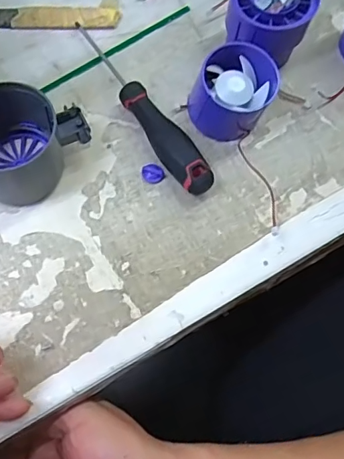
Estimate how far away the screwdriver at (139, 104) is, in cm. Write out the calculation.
Opposite edges: (77, 22), (200, 194)
Physical size across the view ≈ 14.4 cm
Size in the image = √((200 − 77)² + (194 − 22)²) = 211 px
Focal length ≈ 490 px
Distance = focal length × physical size ÷ size in the image = 490 × 14.4 ÷ 211 = 33.4 cm
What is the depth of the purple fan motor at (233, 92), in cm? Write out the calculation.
Opposite edges: (261, 48), (203, 135)
Physical size across the view ≈ 6.8 cm
Size in the image = √((261 − 203)² + (135 − 48)²) = 105 px
Distance = focal length × physical size ÷ size in the image = 490 × 6.8 ÷ 105 = 31.7 cm
